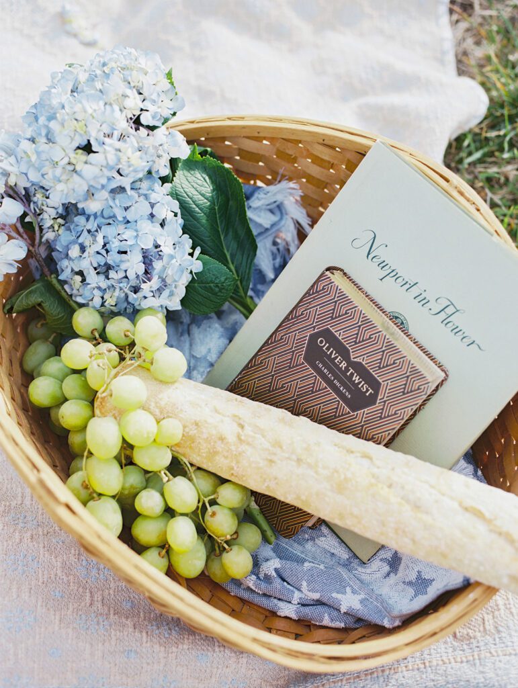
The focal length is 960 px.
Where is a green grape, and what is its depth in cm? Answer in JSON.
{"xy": [103, 437], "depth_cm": 55.1}
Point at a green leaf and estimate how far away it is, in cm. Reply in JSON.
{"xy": [217, 218], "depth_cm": 67.3}
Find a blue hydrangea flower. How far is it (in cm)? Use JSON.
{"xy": [125, 250], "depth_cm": 58.8}
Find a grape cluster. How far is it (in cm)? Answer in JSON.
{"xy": [138, 448], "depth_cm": 57.2}
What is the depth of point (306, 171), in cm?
70.9
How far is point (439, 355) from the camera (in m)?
0.60
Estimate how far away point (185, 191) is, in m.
0.65
